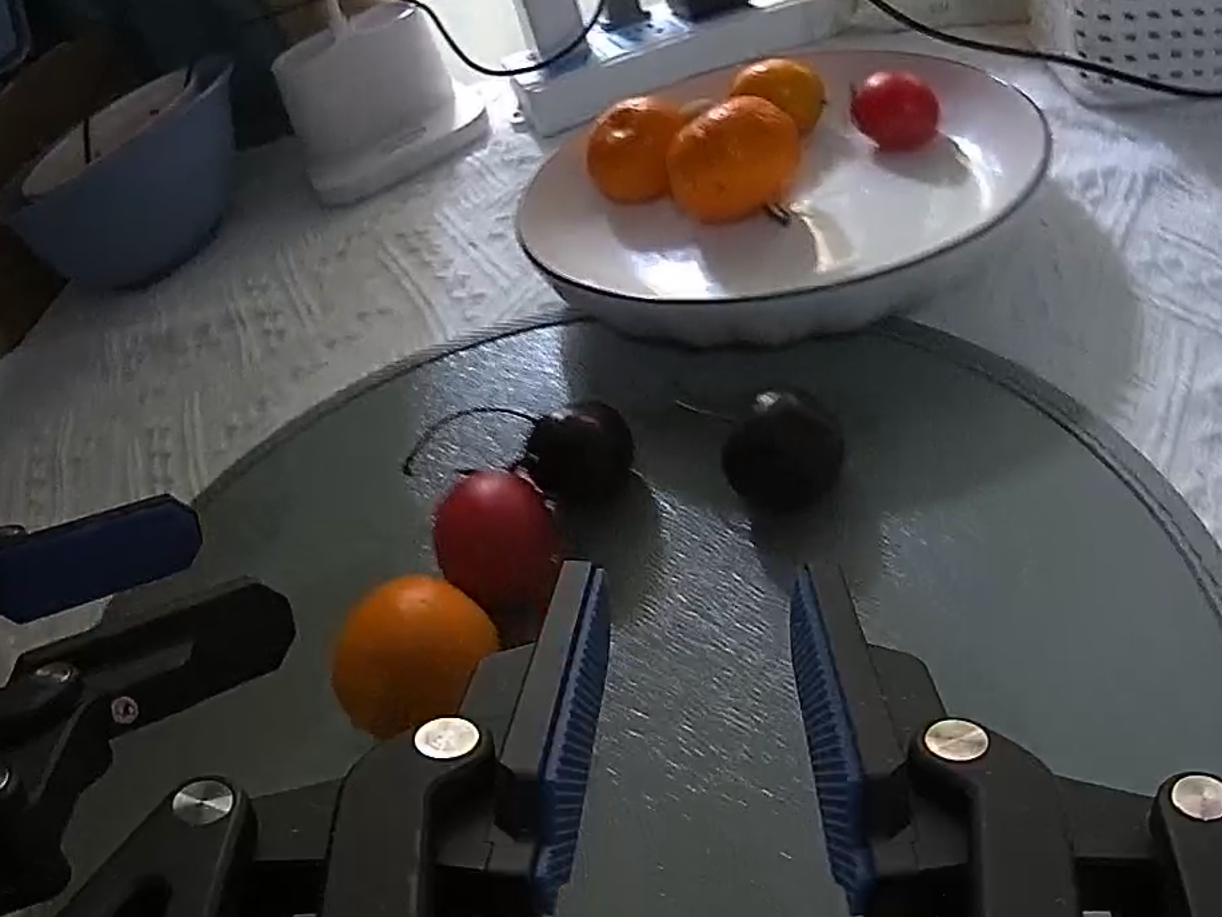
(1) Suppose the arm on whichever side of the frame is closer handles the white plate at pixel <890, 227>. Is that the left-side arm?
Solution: No
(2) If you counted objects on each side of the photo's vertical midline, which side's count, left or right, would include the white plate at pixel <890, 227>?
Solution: Right
